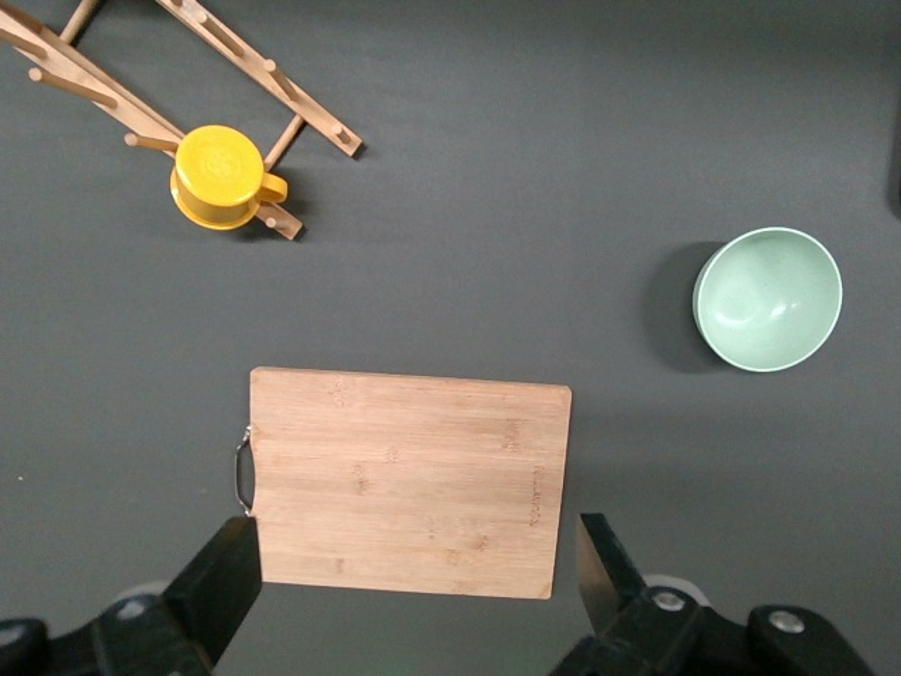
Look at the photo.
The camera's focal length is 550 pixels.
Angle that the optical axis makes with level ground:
82 degrees
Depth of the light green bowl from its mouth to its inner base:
4.8 centimeters
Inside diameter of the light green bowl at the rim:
12.2 centimeters
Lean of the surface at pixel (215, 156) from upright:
63 degrees
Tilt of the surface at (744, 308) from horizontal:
5 degrees
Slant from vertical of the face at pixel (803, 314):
32 degrees
